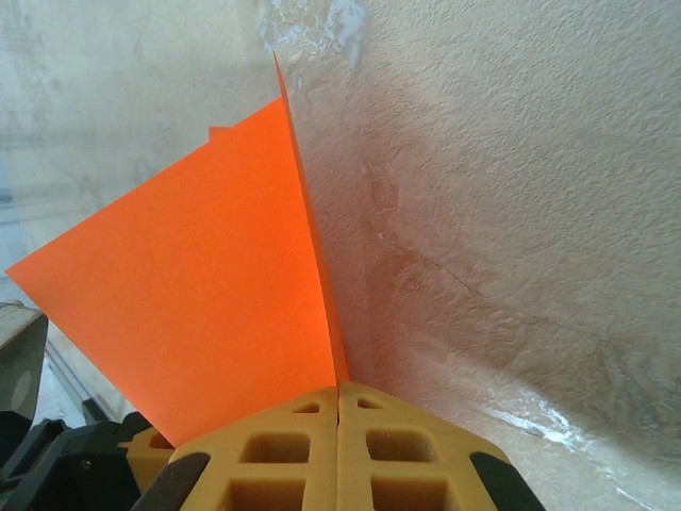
Seen from the camera, the spot at pixel <330, 434> lies at a depth of 6.9 cm.
The range from the camera to the spot at pixel <611, 331> is 8.0 cm.
From the lens, the spot at pixel <262, 191> is about 10.6 cm away.
In this image, the depth of the spot at pixel <137, 46> is roughly 18.6 cm.
The picture puts the spot at pixel <246, 190> at a depth of 10.6 cm.
The depth of the spot at pixel <192, 21> exceeds that of the spot at pixel <367, 273> by 3.1 cm.
